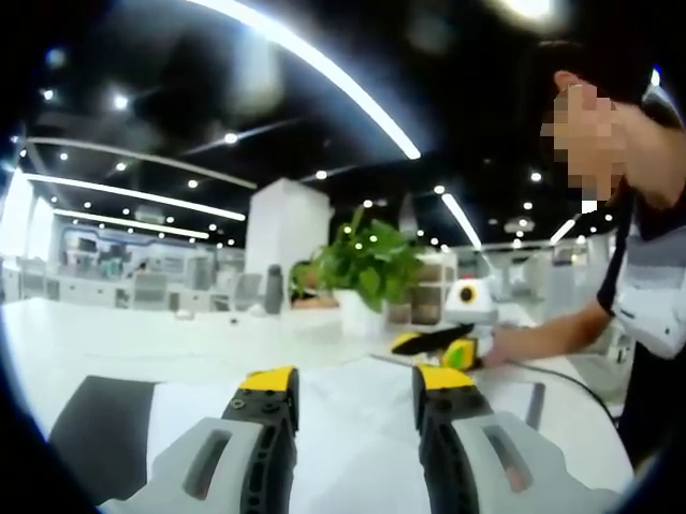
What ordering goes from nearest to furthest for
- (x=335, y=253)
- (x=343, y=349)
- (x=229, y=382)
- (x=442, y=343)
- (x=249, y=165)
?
(x=229, y=382) → (x=442, y=343) → (x=343, y=349) → (x=335, y=253) → (x=249, y=165)

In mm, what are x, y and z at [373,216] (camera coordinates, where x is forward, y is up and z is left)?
(4655, 844, -617)

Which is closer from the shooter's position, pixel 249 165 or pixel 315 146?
pixel 315 146

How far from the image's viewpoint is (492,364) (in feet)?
0.933

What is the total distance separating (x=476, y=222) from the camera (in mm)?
4410

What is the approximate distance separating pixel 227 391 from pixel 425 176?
147.67 inches

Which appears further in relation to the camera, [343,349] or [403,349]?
[343,349]

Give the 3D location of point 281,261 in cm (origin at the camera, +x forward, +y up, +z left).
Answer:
(315.4, -5.8, 86.4)

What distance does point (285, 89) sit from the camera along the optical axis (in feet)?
6.095

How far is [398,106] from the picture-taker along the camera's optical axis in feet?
6.757

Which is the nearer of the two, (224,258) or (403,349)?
(403,349)

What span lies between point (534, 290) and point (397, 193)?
3809 millimetres

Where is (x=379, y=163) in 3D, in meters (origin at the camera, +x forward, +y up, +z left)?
(3.197, 1.399, -0.535)

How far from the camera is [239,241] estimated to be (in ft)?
16.494

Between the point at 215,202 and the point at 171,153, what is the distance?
170.4 cm

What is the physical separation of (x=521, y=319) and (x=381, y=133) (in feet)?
8.676

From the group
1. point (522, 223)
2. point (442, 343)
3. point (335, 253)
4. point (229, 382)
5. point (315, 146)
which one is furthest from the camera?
point (522, 223)

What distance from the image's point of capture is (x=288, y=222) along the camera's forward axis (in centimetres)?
330.9

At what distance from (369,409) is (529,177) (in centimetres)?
436.0

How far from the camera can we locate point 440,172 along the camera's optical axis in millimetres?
3188

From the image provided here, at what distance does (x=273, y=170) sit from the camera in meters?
3.338

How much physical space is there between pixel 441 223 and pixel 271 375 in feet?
17.716

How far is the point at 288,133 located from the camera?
2.564m
